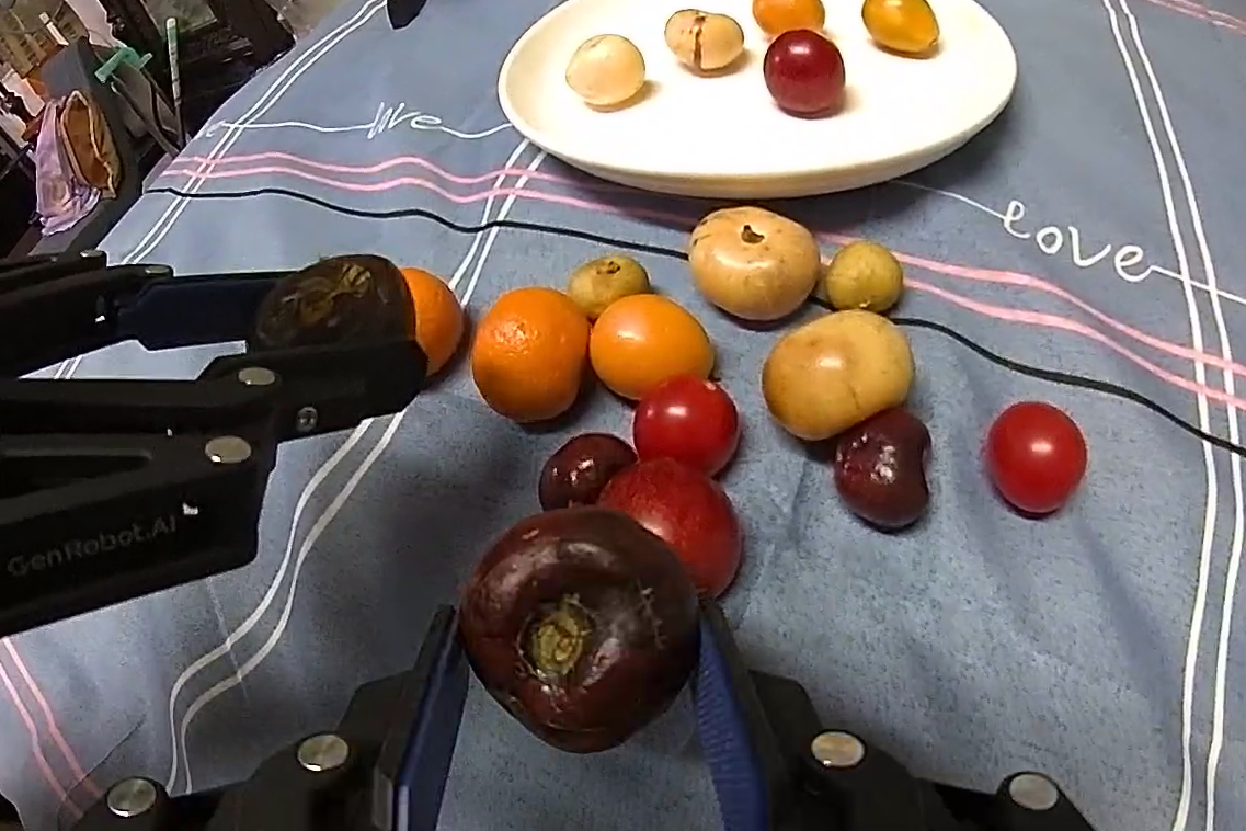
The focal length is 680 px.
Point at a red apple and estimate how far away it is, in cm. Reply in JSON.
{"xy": [667, 496], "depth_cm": 16.8}
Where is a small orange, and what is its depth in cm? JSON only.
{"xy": [436, 303], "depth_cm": 24.4}
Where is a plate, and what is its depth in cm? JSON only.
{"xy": [698, 135], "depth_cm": 28.0}
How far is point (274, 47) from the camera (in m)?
1.25
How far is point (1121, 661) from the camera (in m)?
0.14
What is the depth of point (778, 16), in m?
0.28
